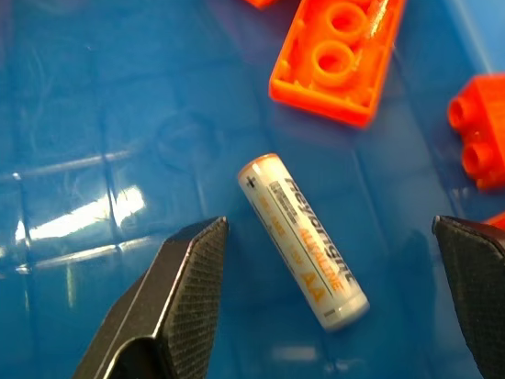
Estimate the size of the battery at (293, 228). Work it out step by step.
Real size ≈ 5.1 cm
Edge pixels: (252, 161), (350, 321)
Apparent size = sqrt((350 - 252)^2 + (321 - 161)^2) = 188 px
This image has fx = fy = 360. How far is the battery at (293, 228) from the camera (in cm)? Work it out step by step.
Depth = focal length * real size / apparent size = 360 * 5.1 / 188 = 9.8 cm
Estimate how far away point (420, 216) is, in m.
0.112
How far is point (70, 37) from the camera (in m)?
0.125
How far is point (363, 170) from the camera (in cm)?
11.5
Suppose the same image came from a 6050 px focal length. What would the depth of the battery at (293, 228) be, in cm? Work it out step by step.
Depth = focal length * real size / apparent size = 6050 * 5.1 / 188 = 164.1 cm
